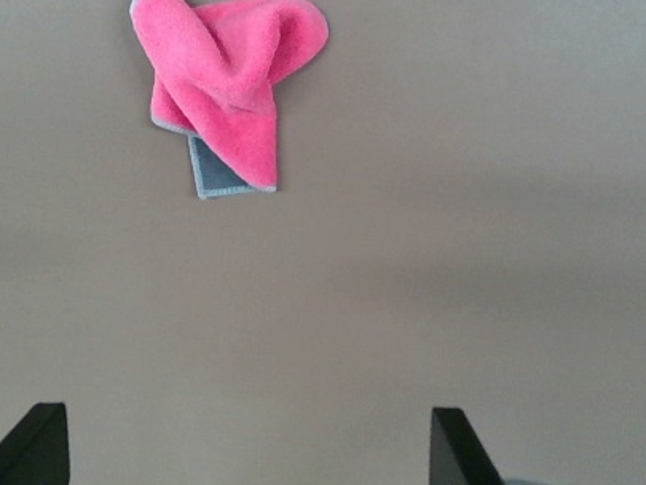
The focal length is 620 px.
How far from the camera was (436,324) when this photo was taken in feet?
1.998

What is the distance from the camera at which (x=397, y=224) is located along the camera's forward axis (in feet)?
1.880

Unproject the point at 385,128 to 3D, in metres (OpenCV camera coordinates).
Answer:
(0.055, -0.101, 0.543)

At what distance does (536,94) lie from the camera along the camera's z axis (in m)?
0.542

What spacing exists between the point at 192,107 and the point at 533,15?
29.9 centimetres

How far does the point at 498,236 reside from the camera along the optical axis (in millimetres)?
583

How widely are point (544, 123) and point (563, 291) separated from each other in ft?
0.541

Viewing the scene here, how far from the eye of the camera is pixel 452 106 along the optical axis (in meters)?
0.540

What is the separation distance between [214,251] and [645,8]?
1.420 feet

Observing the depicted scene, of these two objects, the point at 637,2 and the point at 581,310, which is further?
the point at 581,310

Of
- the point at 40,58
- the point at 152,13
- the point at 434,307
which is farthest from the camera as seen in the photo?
the point at 434,307

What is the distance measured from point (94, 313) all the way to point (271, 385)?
185 millimetres

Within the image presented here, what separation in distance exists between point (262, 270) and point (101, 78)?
0.223 meters

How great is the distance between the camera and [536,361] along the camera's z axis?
0.629 meters

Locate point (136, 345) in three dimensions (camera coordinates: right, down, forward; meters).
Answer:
(-0.181, 0.099, 0.597)

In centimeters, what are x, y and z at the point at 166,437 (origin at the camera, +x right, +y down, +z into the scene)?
(-15.9, 19.7, 63.3)

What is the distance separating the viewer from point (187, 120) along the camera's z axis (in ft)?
1.686

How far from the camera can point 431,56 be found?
52.5cm

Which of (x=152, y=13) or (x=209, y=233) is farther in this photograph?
(x=209, y=233)

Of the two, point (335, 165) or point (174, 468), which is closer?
point (335, 165)

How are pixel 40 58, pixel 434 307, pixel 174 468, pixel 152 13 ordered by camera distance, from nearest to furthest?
1. pixel 152 13
2. pixel 40 58
3. pixel 434 307
4. pixel 174 468

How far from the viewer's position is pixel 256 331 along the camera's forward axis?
600 mm

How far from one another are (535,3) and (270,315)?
0.365 meters
